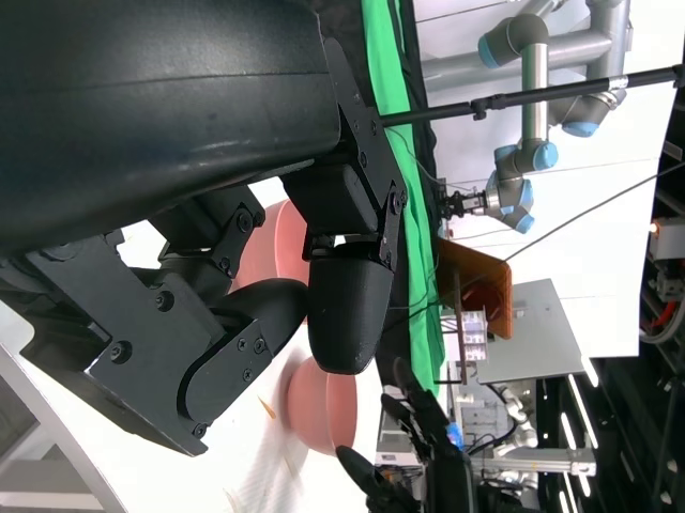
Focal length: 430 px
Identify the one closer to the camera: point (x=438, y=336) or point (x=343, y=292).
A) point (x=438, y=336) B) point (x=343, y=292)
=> B
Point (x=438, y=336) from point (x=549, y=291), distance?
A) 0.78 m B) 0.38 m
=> A
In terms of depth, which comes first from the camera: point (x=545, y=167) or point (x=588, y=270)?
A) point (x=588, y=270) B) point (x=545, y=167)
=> B
